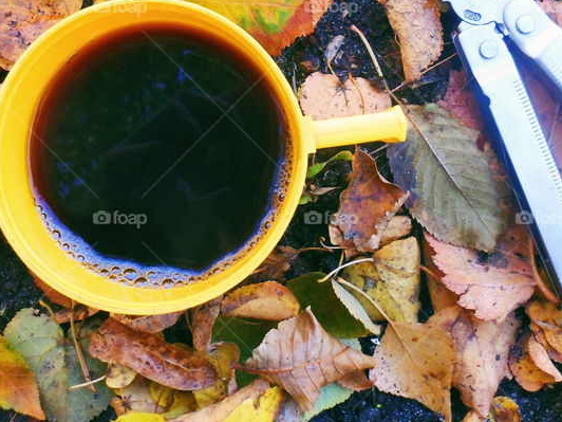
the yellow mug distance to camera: 0.311 m
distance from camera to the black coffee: 0.323 m
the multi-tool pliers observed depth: 0.320 m
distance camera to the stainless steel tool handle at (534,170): 0.320 m
